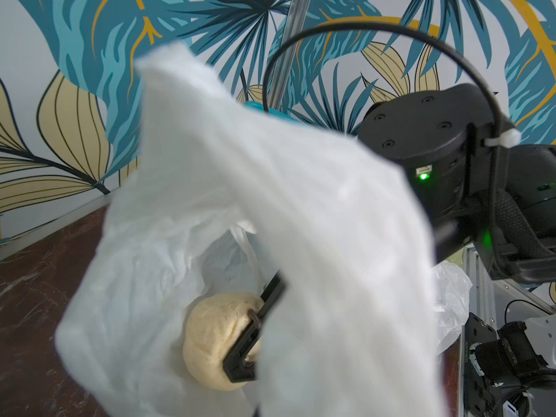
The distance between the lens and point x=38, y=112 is 32.4 cm.
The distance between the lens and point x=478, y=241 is 15.4 cm.
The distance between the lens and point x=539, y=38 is 40.3 cm.
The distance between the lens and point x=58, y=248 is 38.2 cm.
